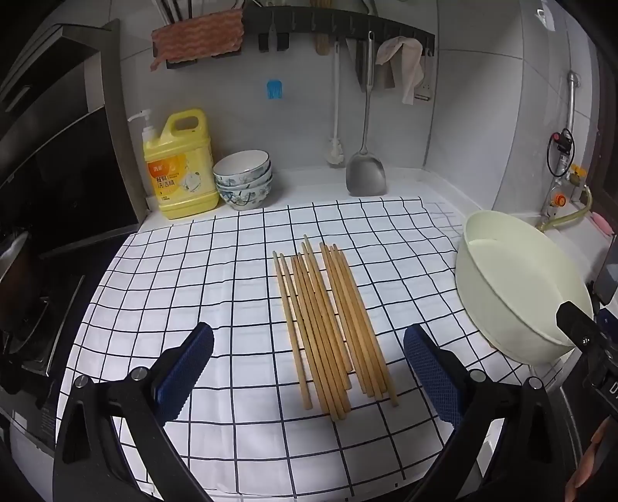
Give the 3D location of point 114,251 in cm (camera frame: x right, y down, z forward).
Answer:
(-42.0, -1.5, 38.3)

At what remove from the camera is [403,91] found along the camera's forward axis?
1.247 feet

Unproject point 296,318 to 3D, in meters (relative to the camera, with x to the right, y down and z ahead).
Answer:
(-0.014, 0.071, 0.274)

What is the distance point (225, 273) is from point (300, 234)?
0.472 ft

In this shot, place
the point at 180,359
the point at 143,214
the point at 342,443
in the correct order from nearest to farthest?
1. the point at 180,359
2. the point at 342,443
3. the point at 143,214

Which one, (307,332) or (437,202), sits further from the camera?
(437,202)

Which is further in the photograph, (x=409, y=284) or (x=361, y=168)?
(x=361, y=168)

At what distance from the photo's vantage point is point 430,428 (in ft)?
0.53

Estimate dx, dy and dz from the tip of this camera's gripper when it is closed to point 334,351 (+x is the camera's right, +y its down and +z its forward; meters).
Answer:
(0.028, 0.065, 0.108)

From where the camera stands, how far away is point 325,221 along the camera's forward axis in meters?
0.42

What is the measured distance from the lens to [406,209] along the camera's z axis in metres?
0.45

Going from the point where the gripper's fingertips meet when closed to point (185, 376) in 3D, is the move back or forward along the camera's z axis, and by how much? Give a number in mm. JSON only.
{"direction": "back", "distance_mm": 56}

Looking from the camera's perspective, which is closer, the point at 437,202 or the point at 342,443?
the point at 342,443

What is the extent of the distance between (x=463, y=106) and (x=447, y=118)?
7.0 cm

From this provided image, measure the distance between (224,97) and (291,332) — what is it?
0.46m

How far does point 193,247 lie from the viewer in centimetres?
37.3

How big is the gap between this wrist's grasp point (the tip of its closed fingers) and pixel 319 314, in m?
0.15

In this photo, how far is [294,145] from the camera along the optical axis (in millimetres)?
494

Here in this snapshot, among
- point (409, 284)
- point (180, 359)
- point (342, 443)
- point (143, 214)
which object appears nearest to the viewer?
point (180, 359)

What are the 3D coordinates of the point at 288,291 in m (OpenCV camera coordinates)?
(-0.026, 0.043, 0.307)

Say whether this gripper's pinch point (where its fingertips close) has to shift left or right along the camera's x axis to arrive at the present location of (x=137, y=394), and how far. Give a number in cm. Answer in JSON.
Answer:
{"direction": "left", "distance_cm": 5.5}

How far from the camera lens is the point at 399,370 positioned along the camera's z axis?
220 mm

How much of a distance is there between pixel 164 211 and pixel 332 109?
0.43 m

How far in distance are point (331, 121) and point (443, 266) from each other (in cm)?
38.4

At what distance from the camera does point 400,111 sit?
18.61 inches

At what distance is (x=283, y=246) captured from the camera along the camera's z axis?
37.9 centimetres

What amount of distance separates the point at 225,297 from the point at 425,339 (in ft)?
0.86
